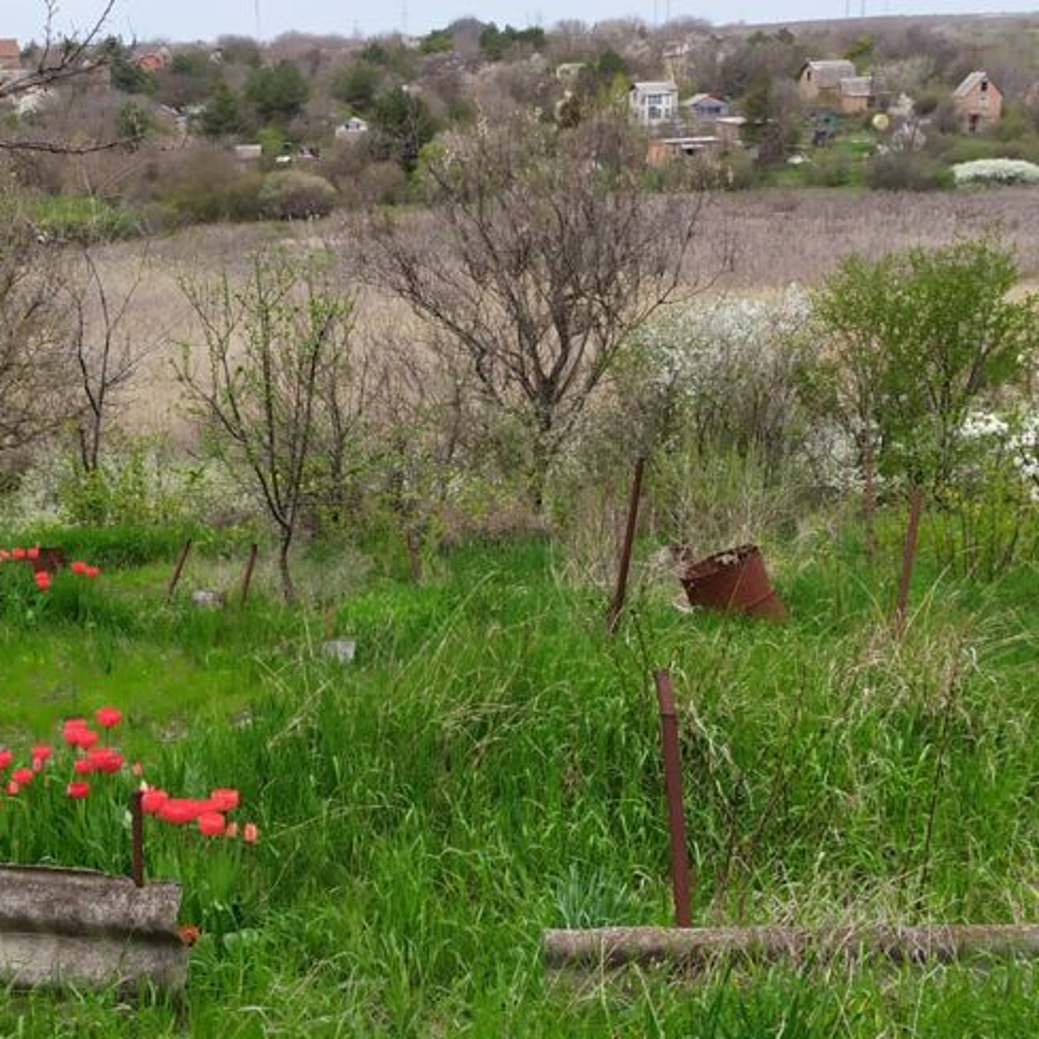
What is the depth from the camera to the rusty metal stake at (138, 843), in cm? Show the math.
Edges: (136, 789), (139, 885)
Actual size across the view ≈ 24.9 cm
Size in pixels = √((139 - 136)² + (885 - 789)²) = 96 px
Focal length ≈ 1390 px
Depth = focal length · actual size / size in pixels = 1390 · 24.9 / 96 = 360.5 cm
